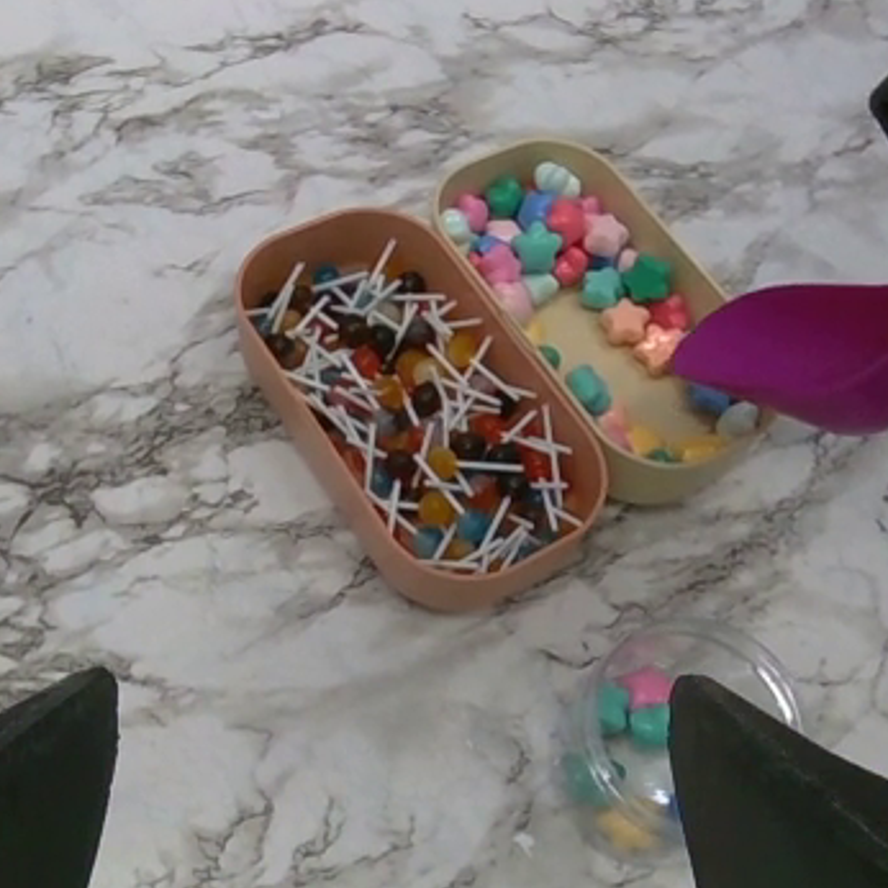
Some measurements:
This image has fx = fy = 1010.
Determine the length of the beige tray seen at column 352, row 237. Give it in inches. 7.7 inches.
Measure the width of the beige tray seen at column 352, row 237 from the image. Give it in inches. 4.3 inches.
Please report the distance between the lens and the purple scoop seen at column 825, row 355. Give it in inches. 15.0 inches.
What's the range from the camera to the beige tray seen at column 352, row 237, in inches? 18.5 inches.
